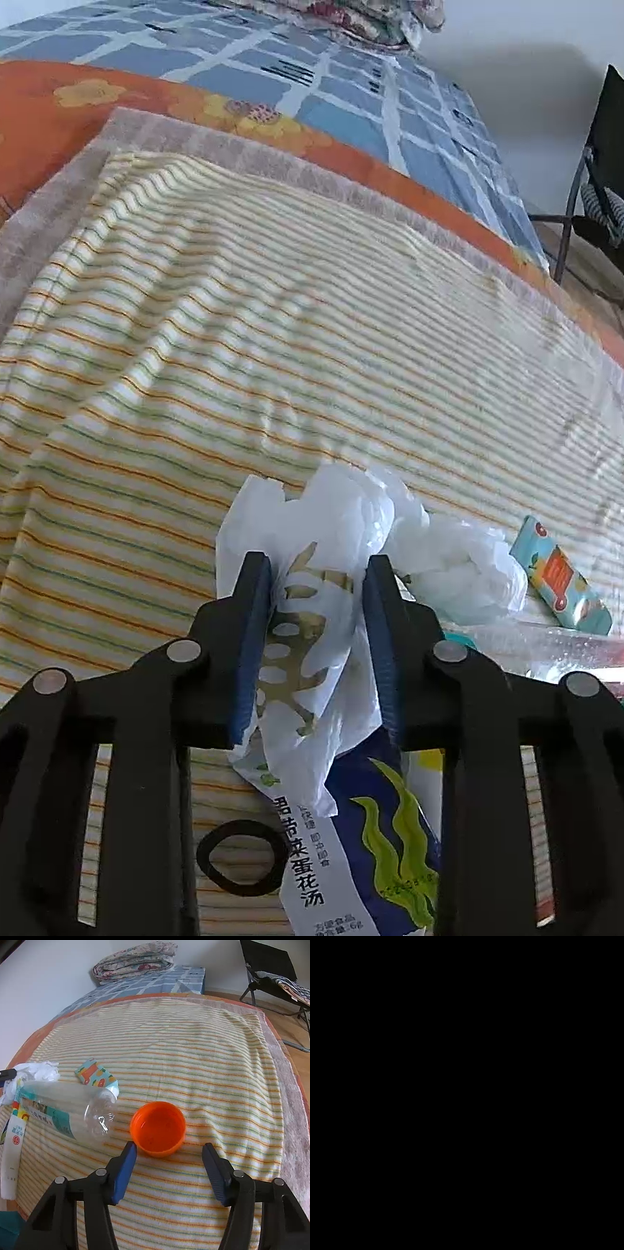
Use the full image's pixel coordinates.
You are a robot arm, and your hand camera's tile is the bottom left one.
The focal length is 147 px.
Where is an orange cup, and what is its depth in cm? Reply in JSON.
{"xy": [158, 1128], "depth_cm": 12.9}
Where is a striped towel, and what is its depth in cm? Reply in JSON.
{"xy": [190, 1047], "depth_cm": 19.2}
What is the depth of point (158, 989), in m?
0.461
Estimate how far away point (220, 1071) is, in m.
0.168
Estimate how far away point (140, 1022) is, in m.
0.243
